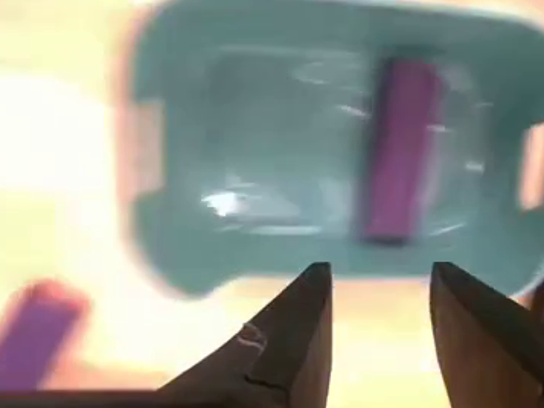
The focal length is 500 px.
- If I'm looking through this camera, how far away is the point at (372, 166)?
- 215 mm
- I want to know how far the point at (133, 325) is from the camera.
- 240 mm
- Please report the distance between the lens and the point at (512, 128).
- 205 mm
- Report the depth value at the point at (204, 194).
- 227 mm
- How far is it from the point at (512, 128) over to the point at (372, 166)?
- 64 mm
